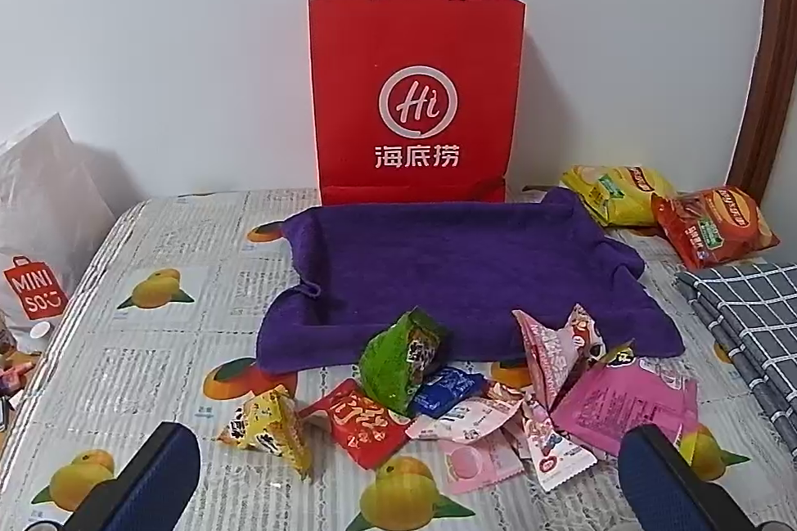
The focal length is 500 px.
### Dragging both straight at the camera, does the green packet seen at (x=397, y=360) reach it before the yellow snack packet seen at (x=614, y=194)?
Yes.

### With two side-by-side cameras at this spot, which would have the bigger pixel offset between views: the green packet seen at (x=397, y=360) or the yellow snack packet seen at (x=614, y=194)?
The green packet.

